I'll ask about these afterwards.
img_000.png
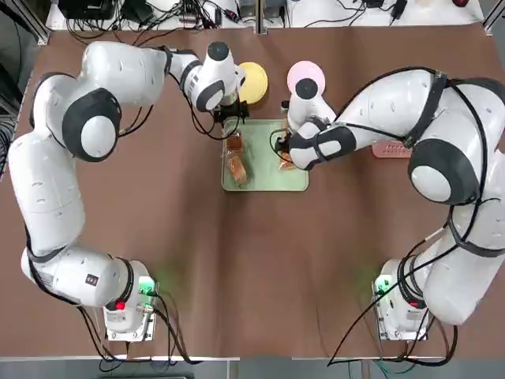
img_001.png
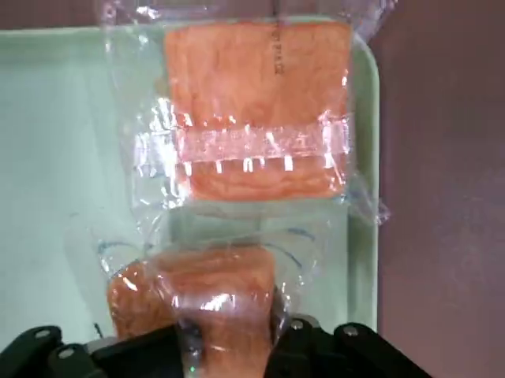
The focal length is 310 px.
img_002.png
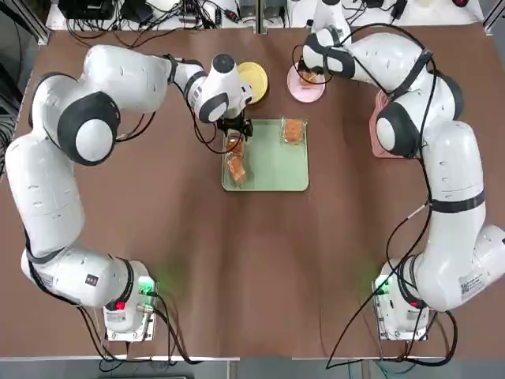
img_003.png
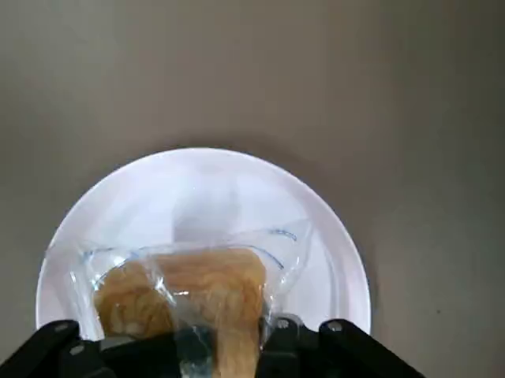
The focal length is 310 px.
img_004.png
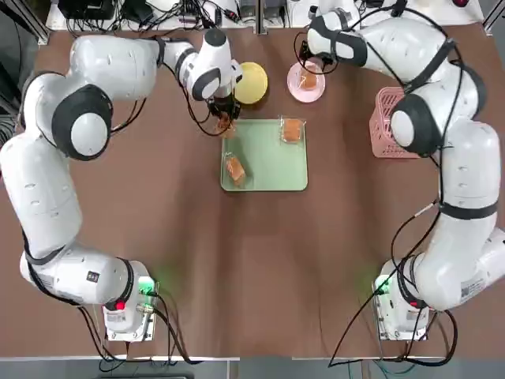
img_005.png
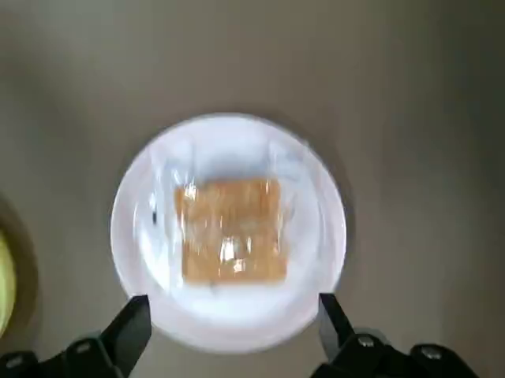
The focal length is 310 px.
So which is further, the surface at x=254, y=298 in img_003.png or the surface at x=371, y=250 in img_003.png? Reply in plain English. The farther one is the surface at x=371, y=250 in img_003.png.
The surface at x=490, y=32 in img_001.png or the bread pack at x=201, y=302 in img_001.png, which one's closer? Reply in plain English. Going with the bread pack at x=201, y=302 in img_001.png.
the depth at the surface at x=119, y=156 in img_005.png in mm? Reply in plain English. I'd estimate 257 millimetres.
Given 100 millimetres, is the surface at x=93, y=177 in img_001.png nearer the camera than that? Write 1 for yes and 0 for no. 0
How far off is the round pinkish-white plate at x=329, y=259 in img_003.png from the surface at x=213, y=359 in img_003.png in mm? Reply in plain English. I'd say 83 millimetres.
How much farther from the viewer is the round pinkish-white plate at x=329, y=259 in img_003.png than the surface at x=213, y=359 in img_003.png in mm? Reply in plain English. Just about 53 millimetres.
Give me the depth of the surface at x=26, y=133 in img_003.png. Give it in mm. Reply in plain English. 187 millimetres or so.
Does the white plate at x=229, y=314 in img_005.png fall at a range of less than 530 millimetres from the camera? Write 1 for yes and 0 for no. 1
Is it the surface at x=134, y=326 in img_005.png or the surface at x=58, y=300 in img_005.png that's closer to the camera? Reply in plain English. The surface at x=134, y=326 in img_005.png, it seems.
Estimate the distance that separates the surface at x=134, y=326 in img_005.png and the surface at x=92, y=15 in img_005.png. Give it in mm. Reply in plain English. About 252 millimetres, straight-line.
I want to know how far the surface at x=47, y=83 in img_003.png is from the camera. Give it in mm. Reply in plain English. Depth: 186 millimetres.
